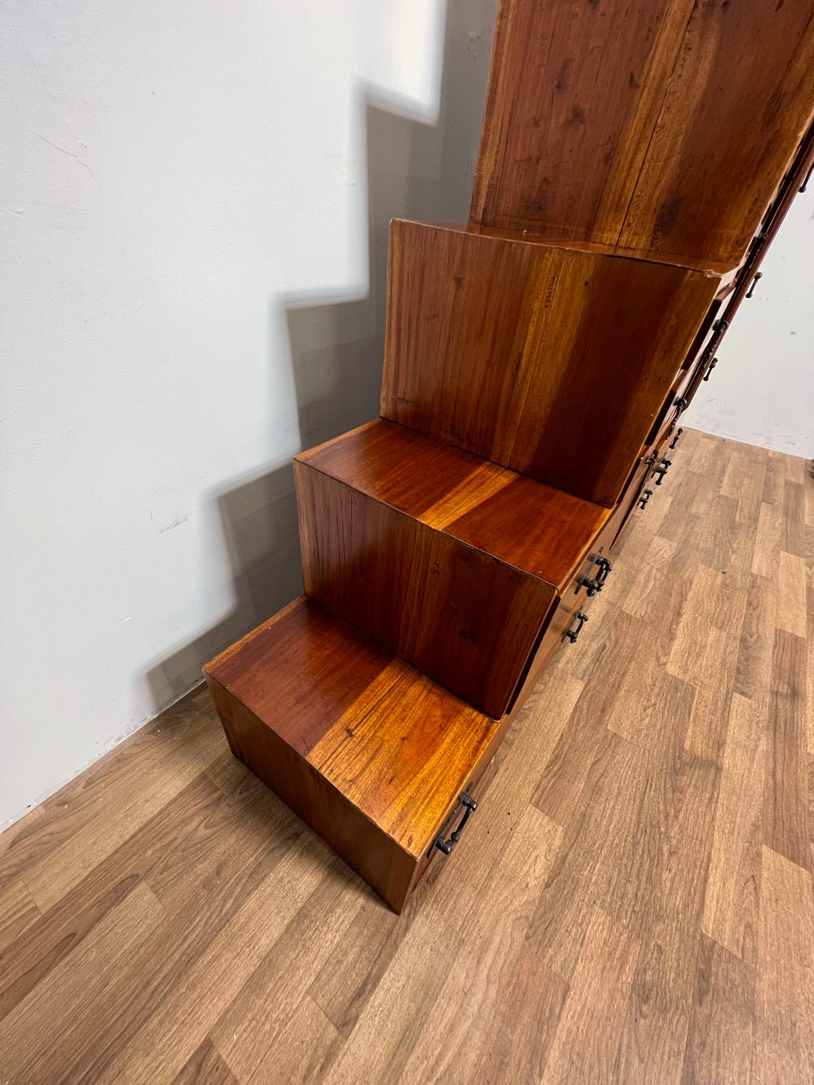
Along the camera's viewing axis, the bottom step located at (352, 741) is 0.722 m out.
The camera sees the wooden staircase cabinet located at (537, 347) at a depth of 0.660 m.
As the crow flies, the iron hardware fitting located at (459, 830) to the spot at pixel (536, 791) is 0.289 m.
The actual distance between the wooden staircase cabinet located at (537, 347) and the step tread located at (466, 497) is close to 0.198 m.
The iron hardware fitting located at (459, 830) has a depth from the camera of 0.703 m.
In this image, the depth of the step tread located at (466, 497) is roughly 0.693 m.
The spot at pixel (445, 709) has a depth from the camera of 0.760 m.
